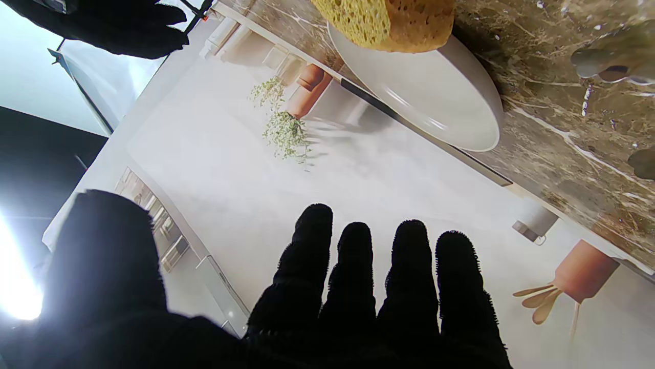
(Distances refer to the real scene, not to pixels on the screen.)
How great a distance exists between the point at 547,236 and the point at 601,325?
0.560 ft

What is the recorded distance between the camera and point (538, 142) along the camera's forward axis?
0.322 meters

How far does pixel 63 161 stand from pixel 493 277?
3362 millimetres

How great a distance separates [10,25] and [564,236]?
3347mm

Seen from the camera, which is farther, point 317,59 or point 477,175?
point 317,59

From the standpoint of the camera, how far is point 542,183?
1.364 ft

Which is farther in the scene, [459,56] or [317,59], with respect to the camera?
[317,59]

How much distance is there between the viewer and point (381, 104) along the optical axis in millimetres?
715

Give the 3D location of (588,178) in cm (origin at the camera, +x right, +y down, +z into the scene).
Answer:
(29.3, -1.2, 31.5)

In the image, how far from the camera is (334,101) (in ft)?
2.610

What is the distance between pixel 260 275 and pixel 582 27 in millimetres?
761

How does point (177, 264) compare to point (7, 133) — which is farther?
point (7, 133)

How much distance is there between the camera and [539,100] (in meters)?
0.257

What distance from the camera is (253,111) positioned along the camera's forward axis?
0.894 meters

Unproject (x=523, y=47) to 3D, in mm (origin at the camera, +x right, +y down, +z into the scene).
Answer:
(150, -111, 216)

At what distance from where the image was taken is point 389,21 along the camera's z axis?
0.433ft

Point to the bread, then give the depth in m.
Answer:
[389,21], 0.131 m

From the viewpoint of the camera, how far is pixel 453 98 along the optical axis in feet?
1.088
